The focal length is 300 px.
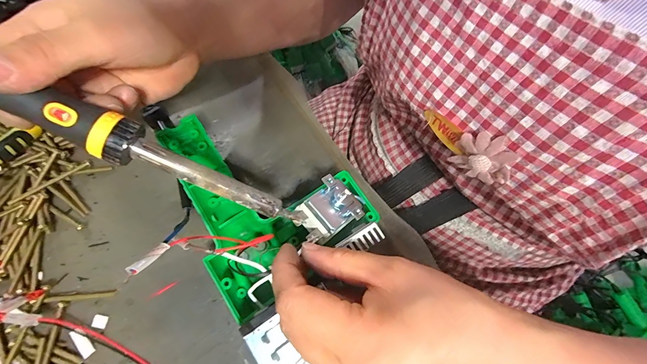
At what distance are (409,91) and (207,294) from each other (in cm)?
20.4

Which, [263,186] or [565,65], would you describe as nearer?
[565,65]

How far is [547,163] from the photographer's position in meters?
0.158

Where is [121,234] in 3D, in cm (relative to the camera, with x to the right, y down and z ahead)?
(-15.5, 4.0, 23.2)

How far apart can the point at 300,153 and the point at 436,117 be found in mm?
113

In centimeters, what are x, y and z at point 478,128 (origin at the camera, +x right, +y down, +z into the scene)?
(9.4, -3.3, 18.3)

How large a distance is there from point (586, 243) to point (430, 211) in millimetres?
121

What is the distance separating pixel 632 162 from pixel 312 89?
1.036 metres

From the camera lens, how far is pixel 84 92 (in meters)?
0.179

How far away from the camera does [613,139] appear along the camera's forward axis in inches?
5.22

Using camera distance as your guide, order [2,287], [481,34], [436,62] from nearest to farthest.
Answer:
1. [481,34]
2. [436,62]
3. [2,287]

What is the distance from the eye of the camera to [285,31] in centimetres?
26.1

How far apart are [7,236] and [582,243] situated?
1.240ft

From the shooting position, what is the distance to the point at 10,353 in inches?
7.73

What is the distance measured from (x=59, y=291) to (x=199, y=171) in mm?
156

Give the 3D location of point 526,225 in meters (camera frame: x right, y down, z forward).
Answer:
(0.159, 0.034, 0.237)

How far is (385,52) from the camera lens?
22.5cm

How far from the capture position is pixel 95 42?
150 millimetres

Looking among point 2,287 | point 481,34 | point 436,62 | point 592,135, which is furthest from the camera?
point 2,287

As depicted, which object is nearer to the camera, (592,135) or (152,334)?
(592,135)

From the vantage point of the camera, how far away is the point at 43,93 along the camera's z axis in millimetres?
141

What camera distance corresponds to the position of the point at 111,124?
15.0 centimetres

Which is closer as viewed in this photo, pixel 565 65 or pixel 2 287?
pixel 565 65
